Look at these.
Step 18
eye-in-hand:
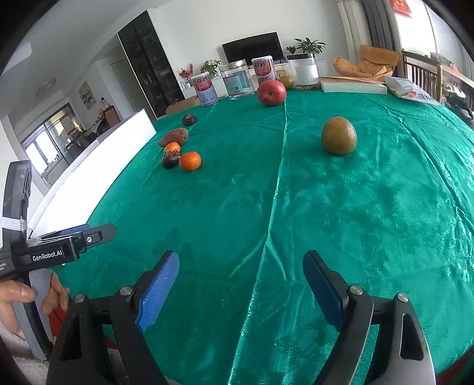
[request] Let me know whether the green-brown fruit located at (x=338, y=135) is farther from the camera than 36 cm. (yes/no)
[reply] No.
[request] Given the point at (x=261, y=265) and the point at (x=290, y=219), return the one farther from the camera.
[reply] My answer is the point at (x=290, y=219).
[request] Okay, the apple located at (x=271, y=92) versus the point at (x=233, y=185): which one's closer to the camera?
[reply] I'd say the point at (x=233, y=185).
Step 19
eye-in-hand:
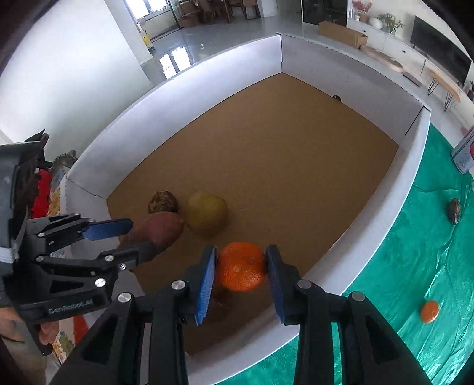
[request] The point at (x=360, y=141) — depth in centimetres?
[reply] Roughly 23.5 cm.
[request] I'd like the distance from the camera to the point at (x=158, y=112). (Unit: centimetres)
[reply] The camera is 22.5 cm from the point at (x=158, y=112).
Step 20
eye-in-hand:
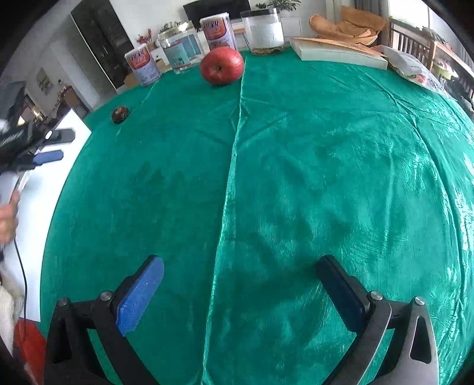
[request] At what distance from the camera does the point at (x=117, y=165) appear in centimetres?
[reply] That's 21.8 cm.
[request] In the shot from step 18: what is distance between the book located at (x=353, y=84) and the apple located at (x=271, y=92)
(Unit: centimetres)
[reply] Around 25.3 cm.
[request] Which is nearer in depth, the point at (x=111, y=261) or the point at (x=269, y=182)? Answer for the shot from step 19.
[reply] The point at (x=111, y=261), I think.
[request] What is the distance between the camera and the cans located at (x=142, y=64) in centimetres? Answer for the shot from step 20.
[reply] Around 31.1 cm.
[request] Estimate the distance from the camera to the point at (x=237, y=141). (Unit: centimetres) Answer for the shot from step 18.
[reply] Maybe 30.2 cm.
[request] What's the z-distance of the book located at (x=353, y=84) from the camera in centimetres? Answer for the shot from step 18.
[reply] Estimated at 35.2 cm.
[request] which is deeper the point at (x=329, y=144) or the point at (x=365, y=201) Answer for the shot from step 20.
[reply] The point at (x=329, y=144) is the more distant one.
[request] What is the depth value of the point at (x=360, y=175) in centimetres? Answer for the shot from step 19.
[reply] I'd estimate 21.7 cm.
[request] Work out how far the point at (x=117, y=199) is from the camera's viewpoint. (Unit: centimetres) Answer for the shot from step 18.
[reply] The camera is 30.8 cm from the point at (x=117, y=199).
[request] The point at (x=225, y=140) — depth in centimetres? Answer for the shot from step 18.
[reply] About 31.6 cm.
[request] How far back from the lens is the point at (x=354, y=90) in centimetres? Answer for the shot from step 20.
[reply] Depth: 19.0 cm.
